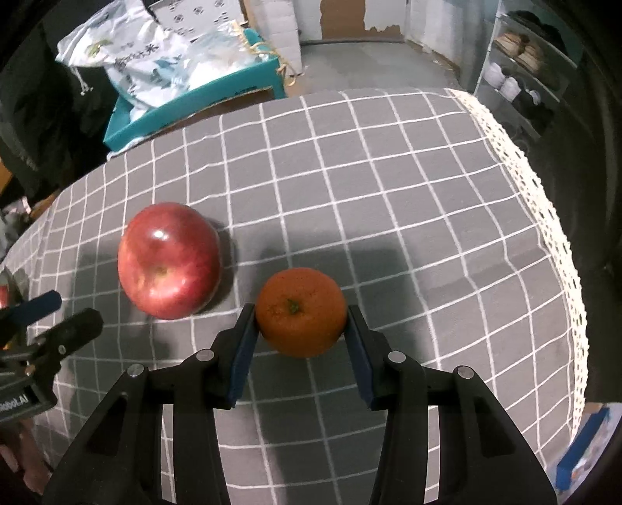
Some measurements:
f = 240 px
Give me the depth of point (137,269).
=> 118 mm
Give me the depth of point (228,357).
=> 74 mm
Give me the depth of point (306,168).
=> 188 mm
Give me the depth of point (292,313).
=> 96 mm
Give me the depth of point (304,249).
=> 168 mm
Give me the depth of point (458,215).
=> 153 mm
